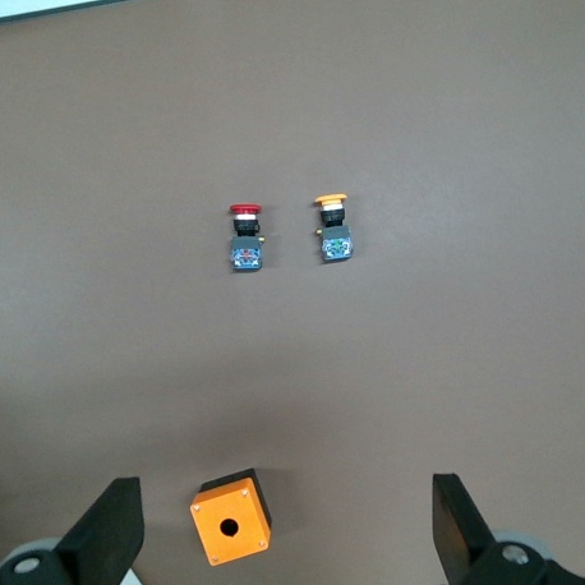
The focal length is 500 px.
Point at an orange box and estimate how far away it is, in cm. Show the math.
Location: (229, 515)
Endpoints: (196, 530), (262, 508)
Apparent size = sqrt((262 - 196)^2 + (530 - 508)^2) = 70 px
Actual size ≈ 8.0 cm
Depth = focal length * actual size / apparent size = 500 * 8.0 / 70 = 57.1 cm
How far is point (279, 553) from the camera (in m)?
0.639
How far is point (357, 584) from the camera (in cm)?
64.3
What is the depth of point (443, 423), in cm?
63.0
